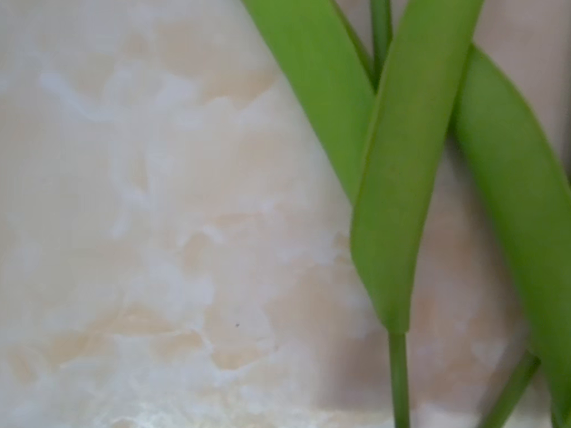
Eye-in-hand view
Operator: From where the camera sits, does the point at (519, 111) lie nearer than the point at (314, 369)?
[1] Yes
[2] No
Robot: 1
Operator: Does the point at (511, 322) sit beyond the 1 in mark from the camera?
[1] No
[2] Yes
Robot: 2
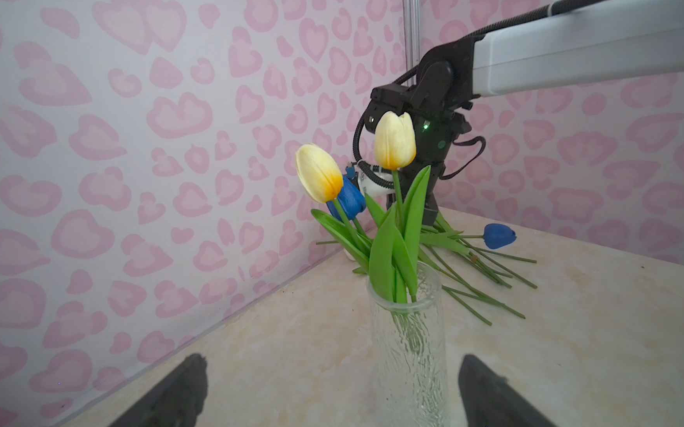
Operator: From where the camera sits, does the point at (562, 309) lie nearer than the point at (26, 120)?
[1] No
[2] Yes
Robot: 1
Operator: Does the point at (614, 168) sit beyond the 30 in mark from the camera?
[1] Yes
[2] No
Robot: 2
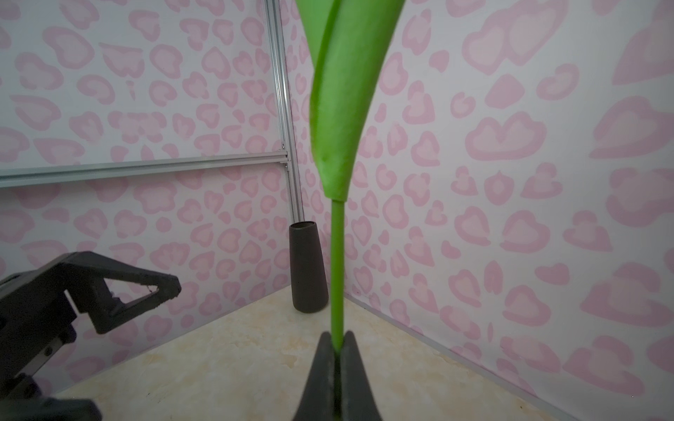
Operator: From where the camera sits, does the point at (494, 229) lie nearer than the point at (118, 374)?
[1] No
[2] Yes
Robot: 2
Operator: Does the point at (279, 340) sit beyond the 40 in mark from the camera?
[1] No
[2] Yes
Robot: 1
